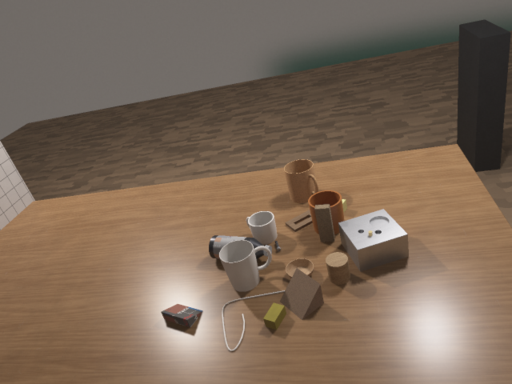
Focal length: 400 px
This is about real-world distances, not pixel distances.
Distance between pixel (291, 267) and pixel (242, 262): 5.9 in
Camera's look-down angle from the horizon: 29 deg
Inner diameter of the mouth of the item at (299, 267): 2.8 in
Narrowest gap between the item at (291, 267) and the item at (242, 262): 1.7 in
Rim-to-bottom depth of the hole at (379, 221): 0.3 in
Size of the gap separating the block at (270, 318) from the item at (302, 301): 0.5 in
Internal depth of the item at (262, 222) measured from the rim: 2.7 in
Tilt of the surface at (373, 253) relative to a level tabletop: 90 deg
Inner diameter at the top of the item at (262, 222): 2.9 in
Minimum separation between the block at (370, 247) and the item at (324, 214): 0.9 in
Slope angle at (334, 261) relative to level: 0 deg
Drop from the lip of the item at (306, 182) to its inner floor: 4.2 in
